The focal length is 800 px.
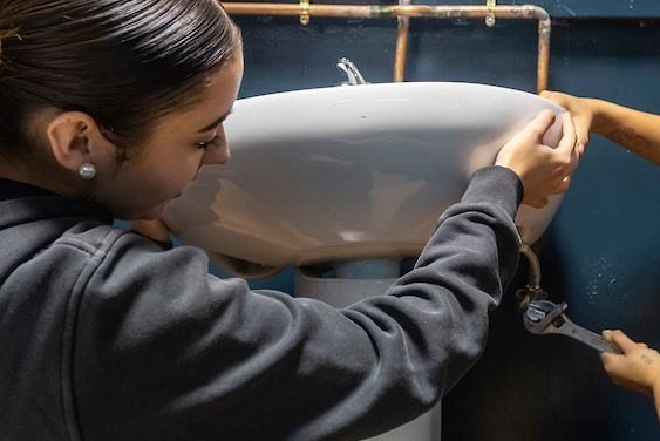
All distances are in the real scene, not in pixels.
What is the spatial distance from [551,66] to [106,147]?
750mm

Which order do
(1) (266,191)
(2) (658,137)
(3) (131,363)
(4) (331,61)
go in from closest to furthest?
(3) (131,363) < (1) (266,191) < (2) (658,137) < (4) (331,61)

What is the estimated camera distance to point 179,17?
56 cm

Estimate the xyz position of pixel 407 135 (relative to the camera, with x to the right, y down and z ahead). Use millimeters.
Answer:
(69, -74, 703)

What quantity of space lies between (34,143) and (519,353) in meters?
0.80

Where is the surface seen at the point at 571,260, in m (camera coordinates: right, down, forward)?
(0.36, 0.06, 1.16)

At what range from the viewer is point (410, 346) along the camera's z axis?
1.88ft

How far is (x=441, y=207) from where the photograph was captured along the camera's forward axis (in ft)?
2.59

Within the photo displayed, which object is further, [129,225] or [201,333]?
[129,225]

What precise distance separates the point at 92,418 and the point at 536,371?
0.80 m

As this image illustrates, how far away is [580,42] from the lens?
1.13 meters

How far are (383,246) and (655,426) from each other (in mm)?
580

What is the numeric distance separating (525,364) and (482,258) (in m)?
0.60

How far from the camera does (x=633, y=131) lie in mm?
1010

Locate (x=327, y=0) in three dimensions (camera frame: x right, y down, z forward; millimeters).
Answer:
(0, -319, 1189)

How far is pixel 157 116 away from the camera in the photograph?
1.89 feet

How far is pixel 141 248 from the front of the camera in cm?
54

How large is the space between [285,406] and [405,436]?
1.16ft

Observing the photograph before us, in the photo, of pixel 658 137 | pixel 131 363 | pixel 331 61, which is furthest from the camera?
pixel 331 61

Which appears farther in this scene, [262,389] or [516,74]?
[516,74]

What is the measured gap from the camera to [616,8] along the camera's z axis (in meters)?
1.10

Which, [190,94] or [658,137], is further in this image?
[658,137]

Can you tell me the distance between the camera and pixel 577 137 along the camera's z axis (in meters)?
0.84
